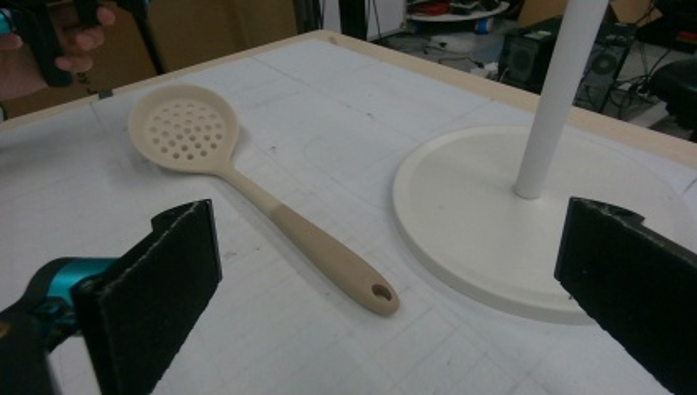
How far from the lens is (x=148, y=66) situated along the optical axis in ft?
5.037

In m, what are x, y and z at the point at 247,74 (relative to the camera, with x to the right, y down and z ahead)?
(-0.153, -0.186, 0.544)

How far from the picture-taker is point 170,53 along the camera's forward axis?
5.121ft

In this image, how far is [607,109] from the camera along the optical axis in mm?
1648

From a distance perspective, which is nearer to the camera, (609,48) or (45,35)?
(45,35)

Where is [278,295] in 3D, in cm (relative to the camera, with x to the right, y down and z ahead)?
(-4.5, 6.4, 23.3)

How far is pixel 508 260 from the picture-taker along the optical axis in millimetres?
224

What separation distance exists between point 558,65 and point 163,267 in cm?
23.4

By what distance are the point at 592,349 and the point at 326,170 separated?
0.776ft

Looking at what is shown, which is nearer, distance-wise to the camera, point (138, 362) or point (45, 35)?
point (138, 362)

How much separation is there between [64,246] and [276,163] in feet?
0.608

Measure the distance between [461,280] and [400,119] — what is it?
228 millimetres

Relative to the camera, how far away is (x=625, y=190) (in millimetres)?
266

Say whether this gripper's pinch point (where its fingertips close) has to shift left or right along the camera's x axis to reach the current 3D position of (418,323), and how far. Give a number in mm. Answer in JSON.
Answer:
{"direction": "right", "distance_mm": 32}

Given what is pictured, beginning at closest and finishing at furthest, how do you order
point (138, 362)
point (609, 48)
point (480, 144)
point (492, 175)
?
1. point (138, 362)
2. point (492, 175)
3. point (480, 144)
4. point (609, 48)

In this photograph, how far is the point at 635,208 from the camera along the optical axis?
251mm

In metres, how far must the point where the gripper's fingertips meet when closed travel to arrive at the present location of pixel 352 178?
0.212

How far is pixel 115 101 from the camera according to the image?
1.659ft

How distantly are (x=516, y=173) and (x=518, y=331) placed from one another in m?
0.138

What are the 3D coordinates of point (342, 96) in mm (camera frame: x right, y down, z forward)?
(-7, -130, 461)

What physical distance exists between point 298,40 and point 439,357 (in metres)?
0.621

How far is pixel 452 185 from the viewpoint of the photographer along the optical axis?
28.7 cm

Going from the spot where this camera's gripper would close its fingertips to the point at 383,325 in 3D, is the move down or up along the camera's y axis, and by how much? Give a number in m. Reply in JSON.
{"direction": "down", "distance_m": 0.069}

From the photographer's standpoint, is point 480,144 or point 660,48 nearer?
point 480,144

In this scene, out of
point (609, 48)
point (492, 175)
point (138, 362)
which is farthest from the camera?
point (609, 48)

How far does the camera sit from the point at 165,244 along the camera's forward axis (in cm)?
6.8

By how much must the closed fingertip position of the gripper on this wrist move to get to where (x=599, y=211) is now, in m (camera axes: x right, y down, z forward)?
(0.046, -0.003, -0.034)
